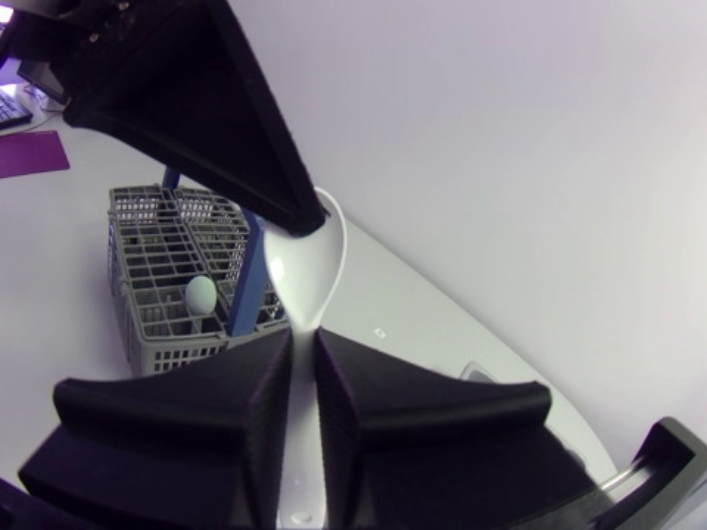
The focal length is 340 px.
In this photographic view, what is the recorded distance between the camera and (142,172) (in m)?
0.56

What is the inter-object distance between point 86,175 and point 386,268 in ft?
2.08

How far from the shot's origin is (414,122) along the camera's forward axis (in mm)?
681

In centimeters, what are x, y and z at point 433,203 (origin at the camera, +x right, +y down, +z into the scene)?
(17.6, -13.0, 70.6)

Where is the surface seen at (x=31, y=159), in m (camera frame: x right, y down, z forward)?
(-0.635, -0.207, 0.410)

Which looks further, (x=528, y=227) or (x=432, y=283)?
(x=432, y=283)

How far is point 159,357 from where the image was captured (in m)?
0.20

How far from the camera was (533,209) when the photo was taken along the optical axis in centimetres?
59.3

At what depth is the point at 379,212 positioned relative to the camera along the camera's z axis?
2.562 ft

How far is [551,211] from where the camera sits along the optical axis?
0.57 m

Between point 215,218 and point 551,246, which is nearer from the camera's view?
point 215,218

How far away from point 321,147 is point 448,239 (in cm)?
39.4

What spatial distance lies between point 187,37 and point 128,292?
0.674 feet

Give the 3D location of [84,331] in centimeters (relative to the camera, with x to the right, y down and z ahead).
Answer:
(-28.0, 7.7, 26.5)

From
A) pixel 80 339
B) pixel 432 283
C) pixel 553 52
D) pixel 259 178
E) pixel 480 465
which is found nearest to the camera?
pixel 480 465

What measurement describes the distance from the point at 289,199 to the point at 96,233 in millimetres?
446

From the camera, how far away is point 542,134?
54.4cm

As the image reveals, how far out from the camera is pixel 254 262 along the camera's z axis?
0.672ft

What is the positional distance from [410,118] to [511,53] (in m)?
0.28

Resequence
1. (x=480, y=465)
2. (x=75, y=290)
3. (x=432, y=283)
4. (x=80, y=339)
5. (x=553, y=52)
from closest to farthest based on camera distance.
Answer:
(x=480, y=465) → (x=80, y=339) → (x=75, y=290) → (x=553, y=52) → (x=432, y=283)

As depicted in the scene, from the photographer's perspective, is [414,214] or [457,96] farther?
[414,214]

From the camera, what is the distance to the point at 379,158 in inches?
29.42

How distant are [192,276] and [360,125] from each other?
0.62m
